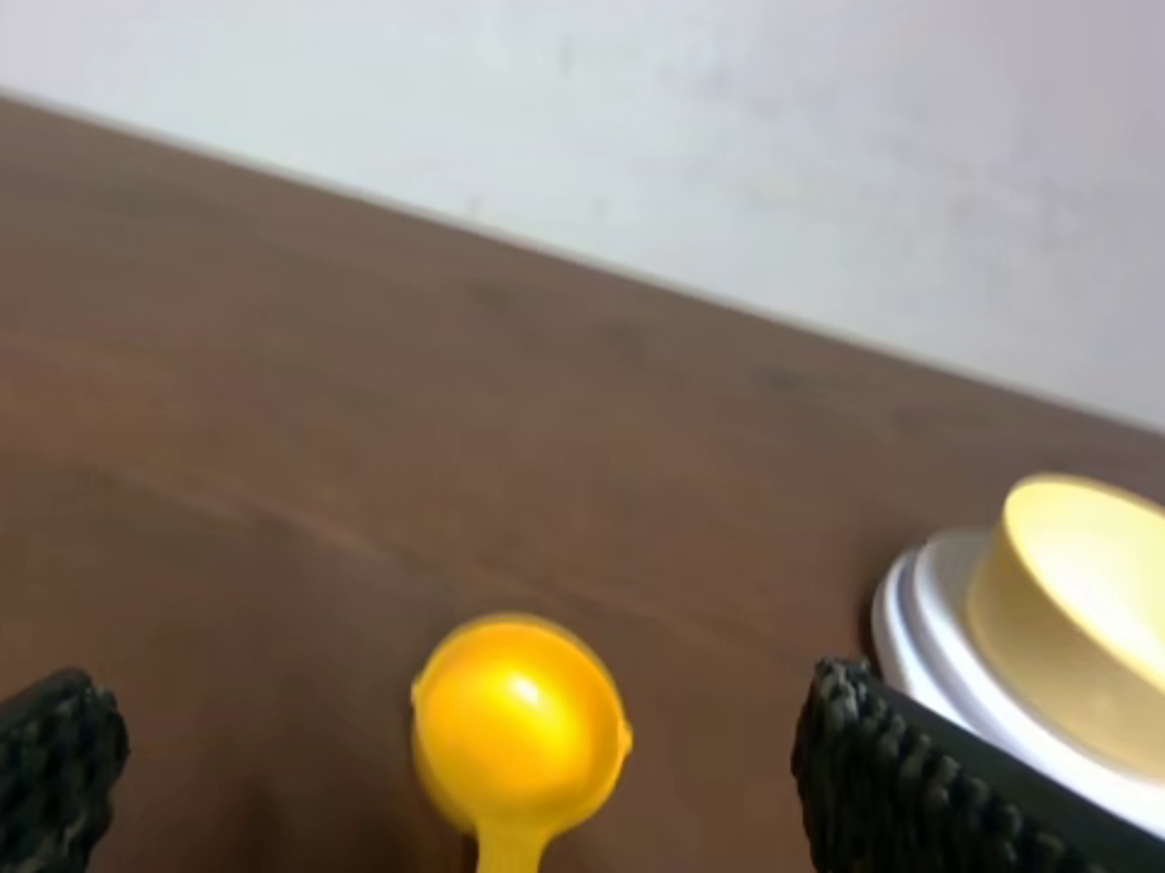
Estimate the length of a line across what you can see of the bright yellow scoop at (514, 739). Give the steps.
Actual size ≈ 6.5 cm
Edges: (428, 790), (612, 681)
Size in the image = sqrt((612 - 428)^2 + (790 - 681)^2) = 214 px
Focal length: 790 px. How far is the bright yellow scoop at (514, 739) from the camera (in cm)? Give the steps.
Distance from the camera = focal length * actual size / size in the image = 790 * 6.5 / 214 = 24.0 cm
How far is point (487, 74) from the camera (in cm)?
53.7
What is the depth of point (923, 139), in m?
0.52
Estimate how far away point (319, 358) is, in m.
0.41
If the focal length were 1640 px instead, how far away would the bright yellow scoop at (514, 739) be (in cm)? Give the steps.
Distance from the camera = focal length * actual size / size in the image = 1640 * 6.5 / 214 = 49.8 cm
